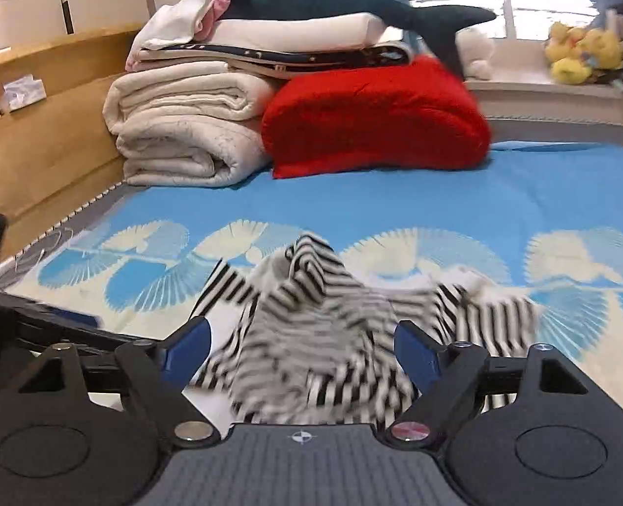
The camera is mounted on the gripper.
Depth estimate for the point at <355, 252>, please.
Options: 598mm | 327mm | 179mm

598mm

Depth estimate for the point at <362, 23>, please.
Options: 783mm | 246mm | 138mm | 439mm

783mm

Depth estimate for the point at <371, 116>, please.
Options: 1604mm | 392mm | 3243mm | 793mm

793mm

Depth estimate for the point at <222, 231>, please.
Options: 1256mm | 755mm | 454mm

755mm

Depth estimate for the point at <556, 359>, please.
Options: 157mm | 76mm

76mm

Depth estimate for the point at <201, 218>, please.
Options: 1265mm | 842mm

842mm

Give me the depth of the point at <608, 244>.
Options: 458mm | 965mm

458mm

